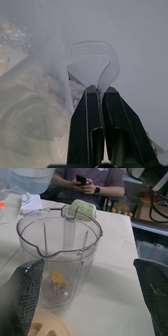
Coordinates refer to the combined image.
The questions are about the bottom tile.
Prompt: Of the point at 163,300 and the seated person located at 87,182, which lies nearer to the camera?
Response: point at 163,300

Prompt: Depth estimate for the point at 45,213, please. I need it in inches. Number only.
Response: 9.6

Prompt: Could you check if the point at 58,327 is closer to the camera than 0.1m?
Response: No.

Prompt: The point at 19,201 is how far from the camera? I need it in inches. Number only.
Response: 26.6

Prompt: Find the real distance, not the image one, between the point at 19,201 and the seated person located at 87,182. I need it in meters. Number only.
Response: 0.467

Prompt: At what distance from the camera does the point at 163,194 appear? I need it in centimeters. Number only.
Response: 28.9

